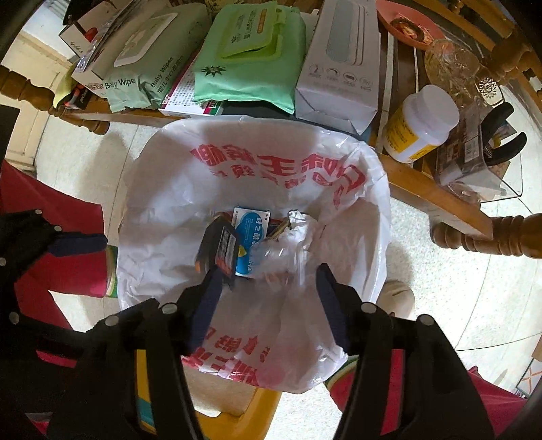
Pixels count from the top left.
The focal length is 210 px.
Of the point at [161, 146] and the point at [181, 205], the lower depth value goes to the point at [161, 146].
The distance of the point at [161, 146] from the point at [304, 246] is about 22.3 cm.
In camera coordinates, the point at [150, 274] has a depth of 19.5 cm.
